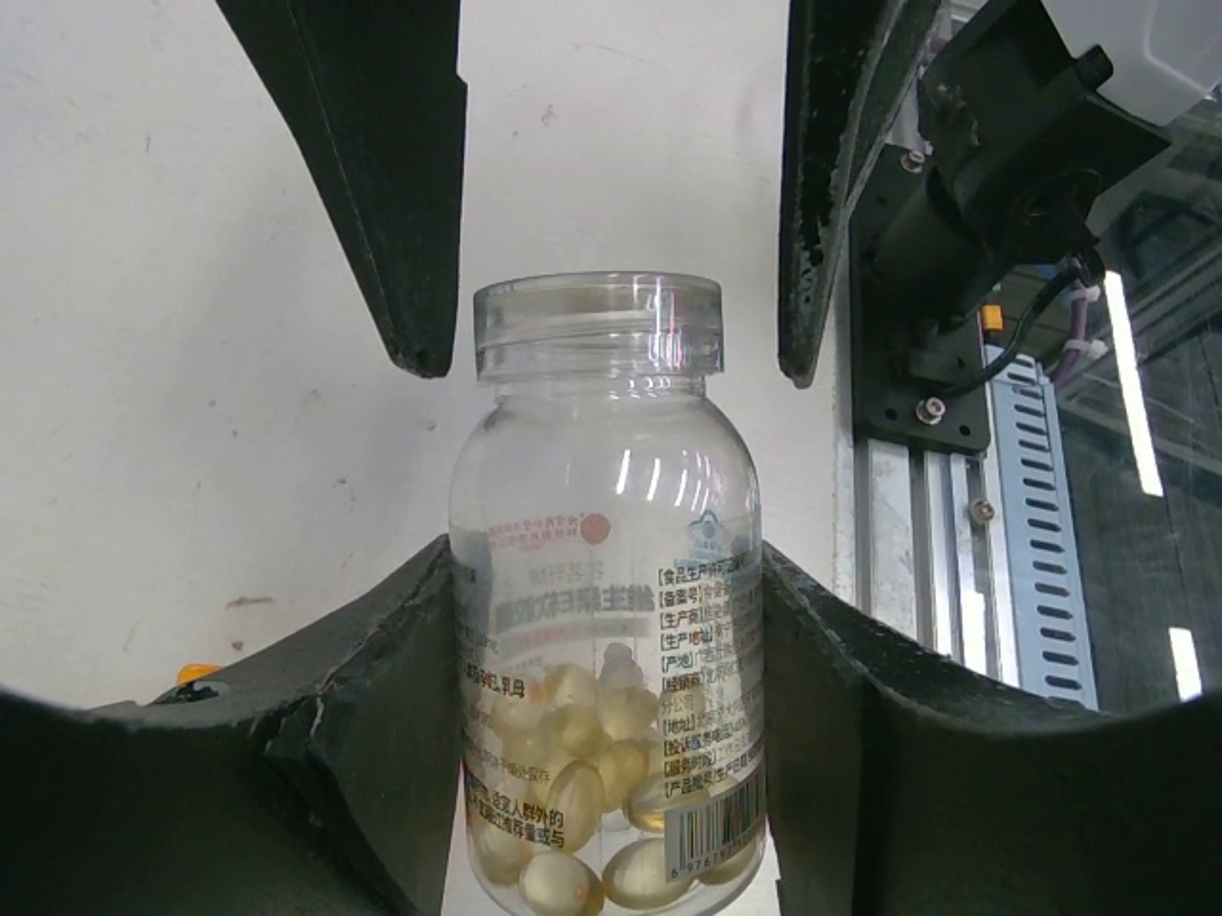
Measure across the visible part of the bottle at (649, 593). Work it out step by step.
True size ≈ 4.6 cm
Edges: (458, 597), (759, 592)
Size in pixels = √((759 - 458)² + (597 - 592)²) = 301 px
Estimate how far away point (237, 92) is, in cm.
37.0
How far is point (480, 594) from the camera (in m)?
0.110
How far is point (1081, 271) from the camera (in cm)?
30.8
